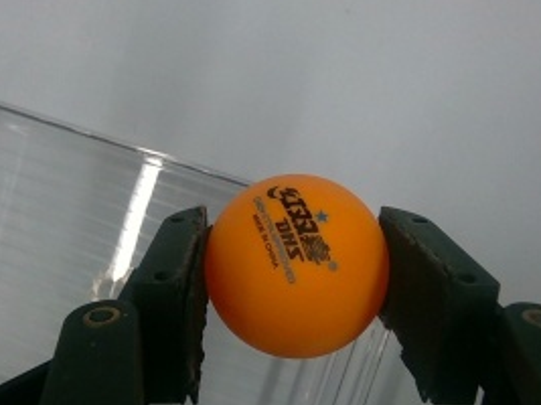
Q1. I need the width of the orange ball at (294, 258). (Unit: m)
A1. 0.033 m

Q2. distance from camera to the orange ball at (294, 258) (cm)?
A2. 6.9 cm

